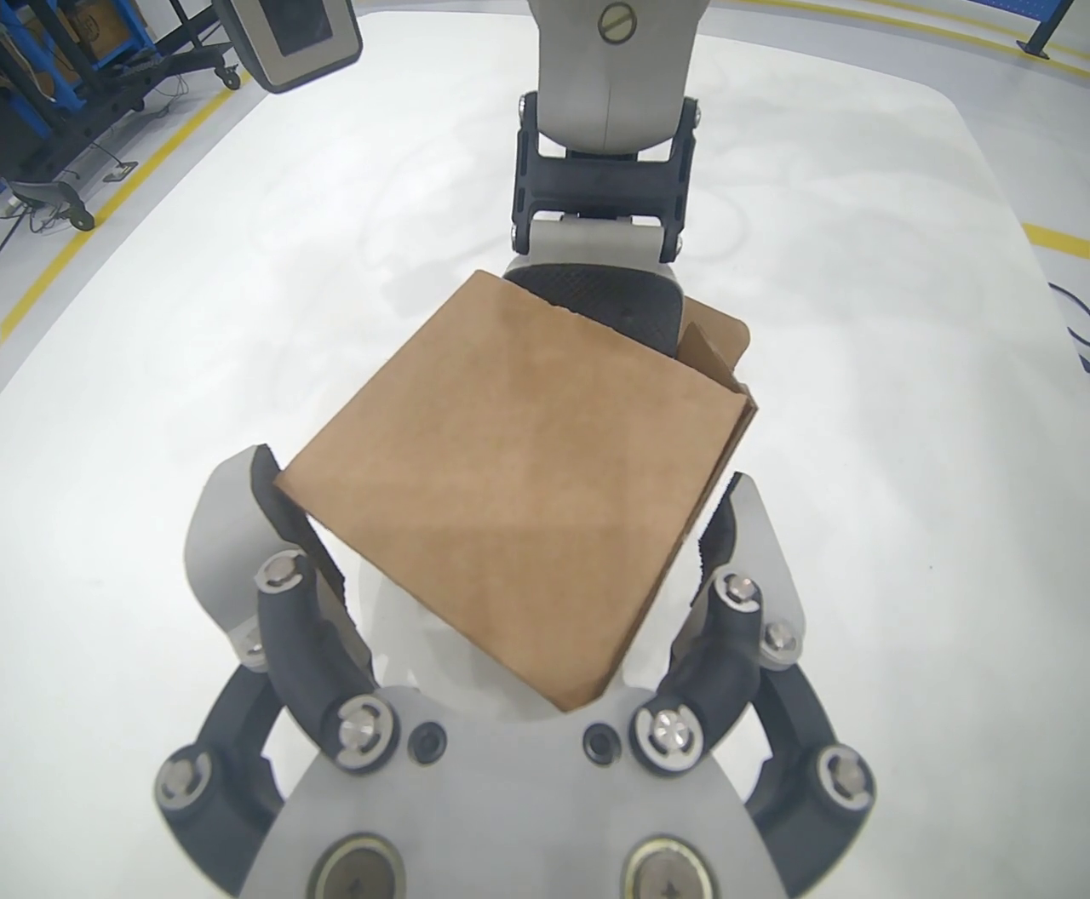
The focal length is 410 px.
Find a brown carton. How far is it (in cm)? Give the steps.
Pixel: (511, 478)
Opposite edges: (394, 355), (668, 563)
Span in the image = √((668 − 394)² + (563 − 355)²) = 344 px
Physical span ≈ 8.4 cm
Distance = focal length × physical span / span in the image = 410 × 8.4 / 344 = 10.0 cm
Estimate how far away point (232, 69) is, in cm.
164.7
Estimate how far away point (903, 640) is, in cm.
14.4
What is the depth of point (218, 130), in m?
1.521
